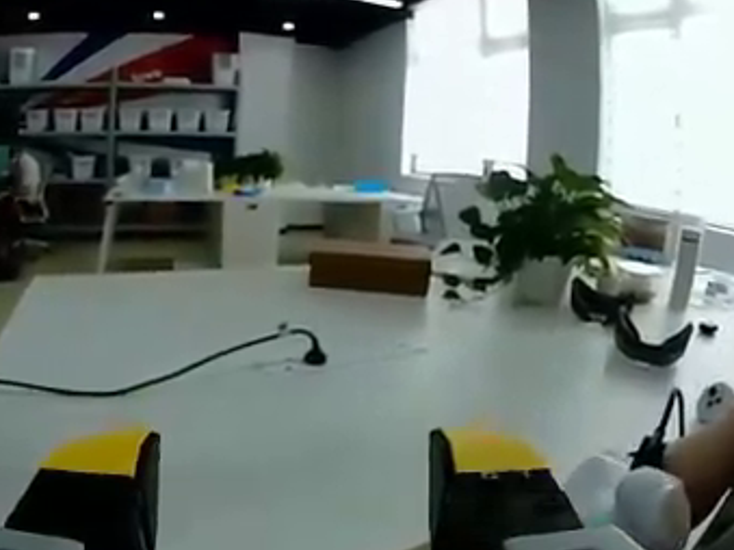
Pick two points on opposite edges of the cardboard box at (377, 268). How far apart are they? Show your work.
Actual size: about 30.9 cm
Opposite edges: (309, 263), (430, 272)
Size in the image = sqrt((430 - 309)^2 + (272 - 263)^2) = 121 px
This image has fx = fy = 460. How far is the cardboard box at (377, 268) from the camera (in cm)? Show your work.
Depth = focal length * actual size / size in the image = 460 * 30.9 / 121 = 117.5 cm
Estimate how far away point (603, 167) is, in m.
2.944
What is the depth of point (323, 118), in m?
7.016
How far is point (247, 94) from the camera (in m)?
6.598
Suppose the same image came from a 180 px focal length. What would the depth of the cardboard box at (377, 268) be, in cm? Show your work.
Depth = focal length * actual size / size in the image = 180 * 30.9 / 121 = 46.0 cm
